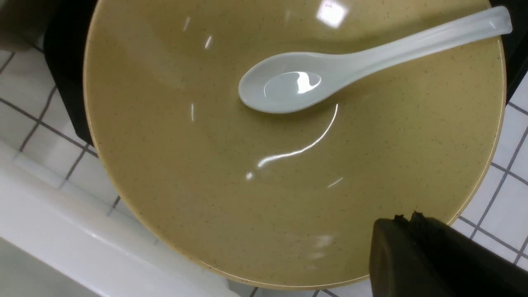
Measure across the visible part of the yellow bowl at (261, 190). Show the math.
True size ≈ 20.6 cm
Edge pixels: (95, 144), (495, 144)
Apparent size = 495 − 95 = 400 px
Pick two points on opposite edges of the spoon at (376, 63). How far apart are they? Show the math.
True size ≈ 14.0 cm
Edge pixels: (238, 93), (465, 44)
Apparent size = √((465 − 238)² + (93 − 44)²) = 232 px
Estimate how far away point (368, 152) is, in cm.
24.9
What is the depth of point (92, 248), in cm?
26.8
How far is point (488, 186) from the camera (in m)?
0.280
